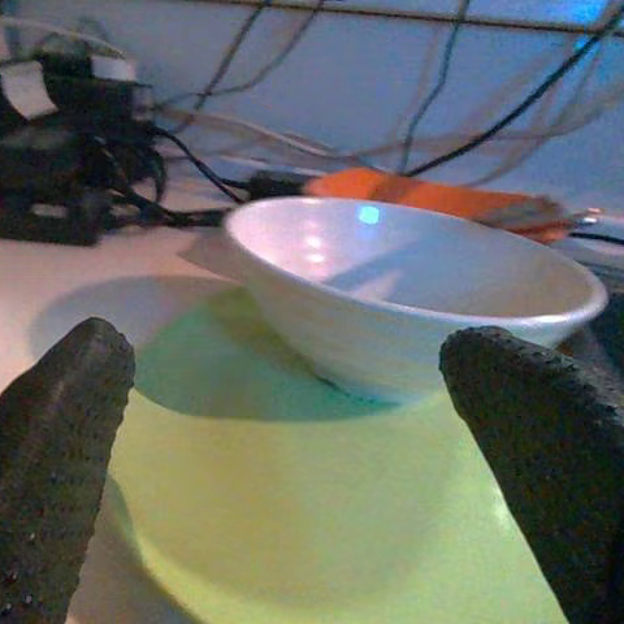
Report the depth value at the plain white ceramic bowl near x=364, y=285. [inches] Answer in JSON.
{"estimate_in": 11.2}

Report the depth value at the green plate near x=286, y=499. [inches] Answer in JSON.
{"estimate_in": 7.0}

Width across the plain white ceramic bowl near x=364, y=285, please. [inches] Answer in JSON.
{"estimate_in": 4.7}

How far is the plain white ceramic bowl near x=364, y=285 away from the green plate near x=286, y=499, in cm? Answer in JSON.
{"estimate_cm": 14.3}

